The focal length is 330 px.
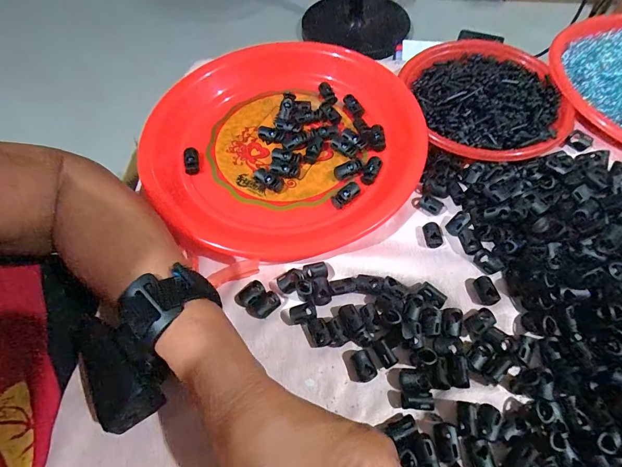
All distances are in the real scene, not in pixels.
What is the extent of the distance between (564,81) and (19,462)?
0.515 metres

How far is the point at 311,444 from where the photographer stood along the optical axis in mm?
149

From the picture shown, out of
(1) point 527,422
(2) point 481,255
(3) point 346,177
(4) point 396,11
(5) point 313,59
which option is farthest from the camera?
(4) point 396,11

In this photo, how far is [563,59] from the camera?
34.1 cm

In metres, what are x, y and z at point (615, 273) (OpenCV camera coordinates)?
(0.203, 0.027, 0.222)

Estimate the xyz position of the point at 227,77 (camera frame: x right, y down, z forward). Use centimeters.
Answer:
(-9.1, -17.0, 36.1)

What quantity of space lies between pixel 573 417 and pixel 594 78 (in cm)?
30.7

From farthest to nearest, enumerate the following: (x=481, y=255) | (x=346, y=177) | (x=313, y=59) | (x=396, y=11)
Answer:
(x=396, y=11), (x=313, y=59), (x=346, y=177), (x=481, y=255)

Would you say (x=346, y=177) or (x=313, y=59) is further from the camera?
(x=313, y=59)

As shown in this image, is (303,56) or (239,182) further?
(303,56)

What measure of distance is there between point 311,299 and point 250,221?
0.088m

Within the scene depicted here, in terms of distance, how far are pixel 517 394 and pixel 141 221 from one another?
279 millimetres

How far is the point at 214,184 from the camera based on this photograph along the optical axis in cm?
31.2

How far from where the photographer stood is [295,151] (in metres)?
0.315

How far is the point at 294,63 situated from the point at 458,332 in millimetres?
317

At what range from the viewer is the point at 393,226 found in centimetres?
28.8

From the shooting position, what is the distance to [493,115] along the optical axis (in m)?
0.309

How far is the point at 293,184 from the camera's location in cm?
30.5

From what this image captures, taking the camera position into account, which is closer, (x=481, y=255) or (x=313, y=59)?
(x=481, y=255)

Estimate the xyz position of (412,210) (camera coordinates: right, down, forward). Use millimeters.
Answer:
(90, -21, 295)

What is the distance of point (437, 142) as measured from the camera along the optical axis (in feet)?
1.004

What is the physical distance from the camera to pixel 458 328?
0.777 feet

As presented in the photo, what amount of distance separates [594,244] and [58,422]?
14.94 inches
